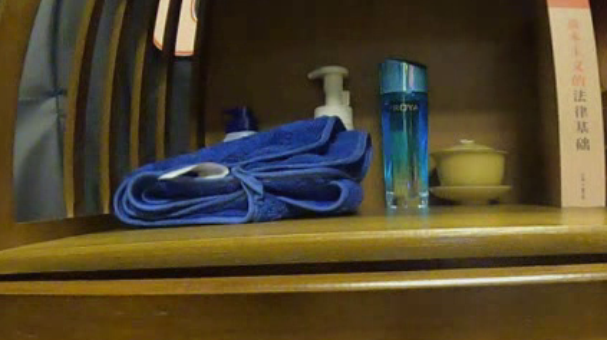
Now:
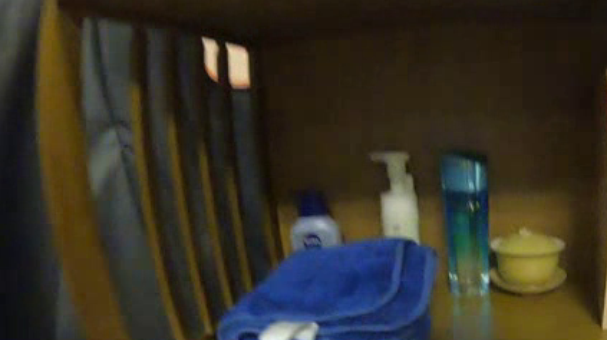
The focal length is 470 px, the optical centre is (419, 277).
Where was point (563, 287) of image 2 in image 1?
[511, 198]
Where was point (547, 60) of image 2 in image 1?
out of view
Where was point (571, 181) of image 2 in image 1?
[515, 101]
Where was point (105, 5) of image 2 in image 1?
out of view
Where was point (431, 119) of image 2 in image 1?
[372, 46]
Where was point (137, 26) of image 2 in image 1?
out of view
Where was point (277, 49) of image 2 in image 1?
out of view
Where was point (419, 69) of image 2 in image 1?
[363, 2]
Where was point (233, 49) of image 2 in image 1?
out of view
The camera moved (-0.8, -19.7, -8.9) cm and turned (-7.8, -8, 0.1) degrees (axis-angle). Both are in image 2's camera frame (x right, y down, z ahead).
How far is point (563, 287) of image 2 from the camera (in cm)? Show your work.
In image 1: (511, 198)
Lens distortion: too large to triangulate
Depth ~ 61.0 cm
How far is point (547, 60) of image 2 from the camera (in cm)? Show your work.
In image 1: out of view, so can't triangulate
Depth ~ 56.5 cm
